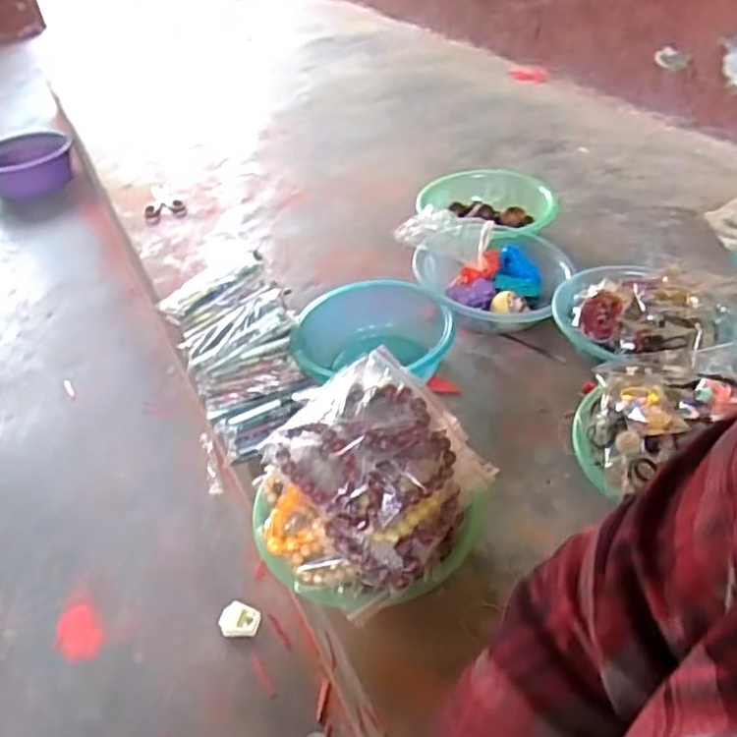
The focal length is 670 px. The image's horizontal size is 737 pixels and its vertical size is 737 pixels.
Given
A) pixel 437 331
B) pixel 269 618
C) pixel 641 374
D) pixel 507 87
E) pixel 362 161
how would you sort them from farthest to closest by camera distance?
pixel 507 87
pixel 362 161
pixel 437 331
pixel 269 618
pixel 641 374

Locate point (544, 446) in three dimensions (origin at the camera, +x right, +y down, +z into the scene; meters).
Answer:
(0.218, 0.097, 0.834)

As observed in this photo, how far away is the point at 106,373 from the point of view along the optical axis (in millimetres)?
1378

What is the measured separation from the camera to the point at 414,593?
64.1cm

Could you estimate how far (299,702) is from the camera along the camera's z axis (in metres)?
0.819

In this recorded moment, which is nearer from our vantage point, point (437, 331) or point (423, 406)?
point (423, 406)

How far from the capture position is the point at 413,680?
0.645m

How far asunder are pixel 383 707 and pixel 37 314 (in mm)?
1298

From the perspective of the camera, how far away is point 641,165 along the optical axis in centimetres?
141.0

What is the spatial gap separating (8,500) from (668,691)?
111.4cm

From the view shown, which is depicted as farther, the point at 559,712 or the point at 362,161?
the point at 362,161

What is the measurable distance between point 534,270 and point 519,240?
0.067m

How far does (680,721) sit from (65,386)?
1.333 m

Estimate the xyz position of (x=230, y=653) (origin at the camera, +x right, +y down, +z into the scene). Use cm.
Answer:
(-18.0, 37.3, 88.0)

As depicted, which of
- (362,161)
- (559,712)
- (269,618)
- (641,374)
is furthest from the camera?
(362,161)

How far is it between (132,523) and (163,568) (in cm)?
11.6

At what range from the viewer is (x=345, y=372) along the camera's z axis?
0.702 meters

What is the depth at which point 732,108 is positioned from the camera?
1.377m

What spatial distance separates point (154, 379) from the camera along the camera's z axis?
4.365ft

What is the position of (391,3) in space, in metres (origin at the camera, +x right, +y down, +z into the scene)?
(0.090, -1.427, 2.636)

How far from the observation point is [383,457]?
626 mm

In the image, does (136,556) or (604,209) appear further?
(604,209)

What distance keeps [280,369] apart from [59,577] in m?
0.442
